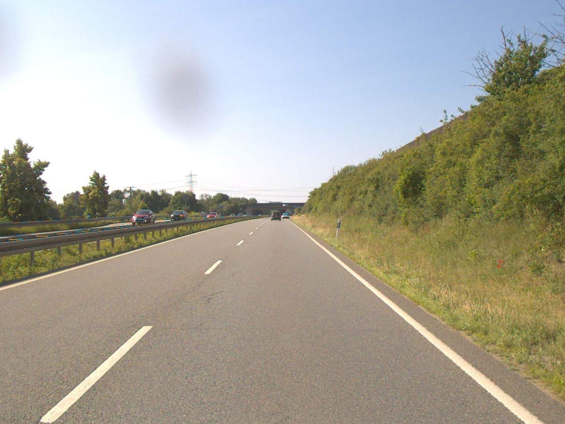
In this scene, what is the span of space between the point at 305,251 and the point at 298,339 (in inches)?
592

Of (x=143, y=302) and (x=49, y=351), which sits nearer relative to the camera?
(x=49, y=351)

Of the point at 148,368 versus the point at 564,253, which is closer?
the point at 148,368

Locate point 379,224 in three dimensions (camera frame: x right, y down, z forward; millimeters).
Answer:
(5974, 718, 36238)

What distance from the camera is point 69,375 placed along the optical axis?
550cm

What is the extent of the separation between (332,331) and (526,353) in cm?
238

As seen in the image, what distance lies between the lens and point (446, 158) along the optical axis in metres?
24.0

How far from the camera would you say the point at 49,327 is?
25.0 feet

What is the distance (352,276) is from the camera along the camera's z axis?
13.7 meters

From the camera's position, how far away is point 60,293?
35.4 feet

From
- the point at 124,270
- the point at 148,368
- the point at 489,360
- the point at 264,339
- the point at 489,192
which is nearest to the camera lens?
the point at 148,368

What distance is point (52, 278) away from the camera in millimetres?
13418

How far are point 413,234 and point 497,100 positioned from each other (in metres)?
6.56

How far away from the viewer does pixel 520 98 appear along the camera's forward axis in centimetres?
2146

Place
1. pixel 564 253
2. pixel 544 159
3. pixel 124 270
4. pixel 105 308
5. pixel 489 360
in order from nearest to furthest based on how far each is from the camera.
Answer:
1. pixel 489 360
2. pixel 105 308
3. pixel 564 253
4. pixel 124 270
5. pixel 544 159

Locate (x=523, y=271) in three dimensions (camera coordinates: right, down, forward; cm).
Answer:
(550, 128, 1339)

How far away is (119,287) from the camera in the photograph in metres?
11.6

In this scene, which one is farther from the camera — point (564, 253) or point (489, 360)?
point (564, 253)

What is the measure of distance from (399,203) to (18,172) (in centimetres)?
3669

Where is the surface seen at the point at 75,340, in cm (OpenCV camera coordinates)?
(-241, 142, 688)

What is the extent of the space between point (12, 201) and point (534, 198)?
47.2m

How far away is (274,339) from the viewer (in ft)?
23.0

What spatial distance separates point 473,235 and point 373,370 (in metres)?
13.6
